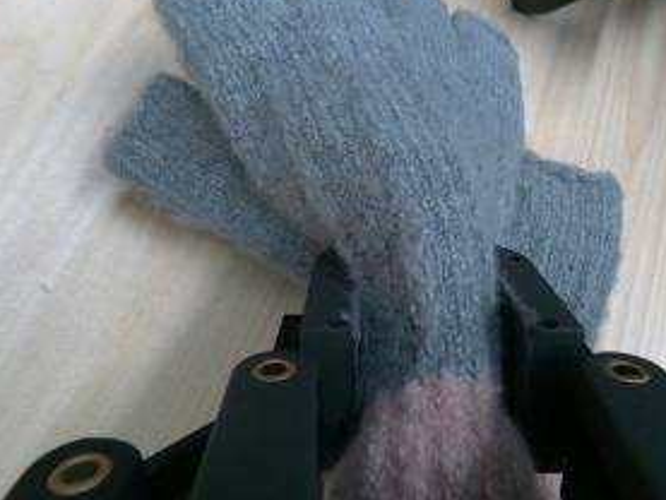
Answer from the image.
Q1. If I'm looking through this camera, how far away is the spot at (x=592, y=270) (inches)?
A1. ~5.2 in

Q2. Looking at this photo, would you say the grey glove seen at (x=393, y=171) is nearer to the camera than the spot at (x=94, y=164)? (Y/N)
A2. Y

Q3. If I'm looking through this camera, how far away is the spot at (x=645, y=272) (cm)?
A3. ~15.8 cm

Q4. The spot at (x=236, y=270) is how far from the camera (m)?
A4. ~0.106 m

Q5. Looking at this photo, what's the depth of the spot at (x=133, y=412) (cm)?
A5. ~10.7 cm

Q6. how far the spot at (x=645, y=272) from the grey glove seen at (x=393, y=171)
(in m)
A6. ~0.115 m

